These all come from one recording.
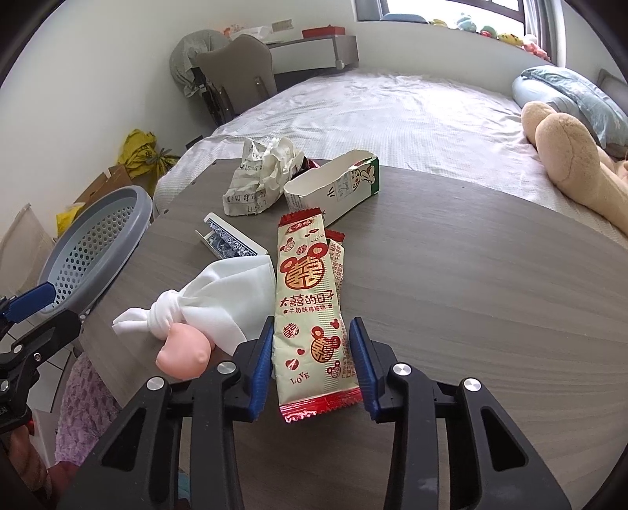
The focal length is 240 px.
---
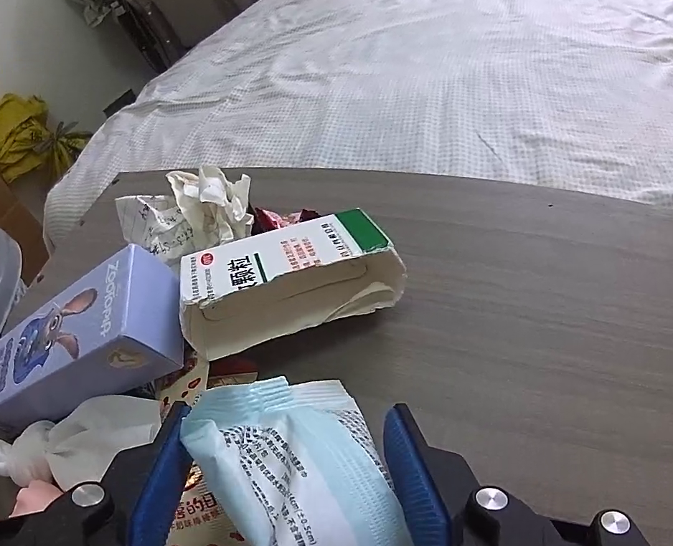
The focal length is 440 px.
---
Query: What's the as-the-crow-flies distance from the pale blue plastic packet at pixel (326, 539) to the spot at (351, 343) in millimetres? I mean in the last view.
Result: Just about 101 mm.
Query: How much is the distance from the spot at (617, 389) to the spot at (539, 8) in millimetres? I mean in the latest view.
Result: About 716 mm.
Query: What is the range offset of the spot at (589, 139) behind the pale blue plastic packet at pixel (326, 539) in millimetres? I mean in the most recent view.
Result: The gap is 280 mm.
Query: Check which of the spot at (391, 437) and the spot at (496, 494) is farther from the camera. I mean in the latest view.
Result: The spot at (391, 437) is deeper.
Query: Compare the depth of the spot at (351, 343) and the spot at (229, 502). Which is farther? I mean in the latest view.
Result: The spot at (351, 343) is farther.
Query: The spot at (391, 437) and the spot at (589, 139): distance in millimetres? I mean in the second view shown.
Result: Just about 385 mm.
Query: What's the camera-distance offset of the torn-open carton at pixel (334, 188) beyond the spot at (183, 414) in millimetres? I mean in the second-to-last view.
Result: by 112 mm
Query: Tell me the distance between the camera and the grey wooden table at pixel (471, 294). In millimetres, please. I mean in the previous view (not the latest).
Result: 134 mm, roughly.
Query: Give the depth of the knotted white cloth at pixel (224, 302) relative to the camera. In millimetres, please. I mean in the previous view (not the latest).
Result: 137 mm from the camera.
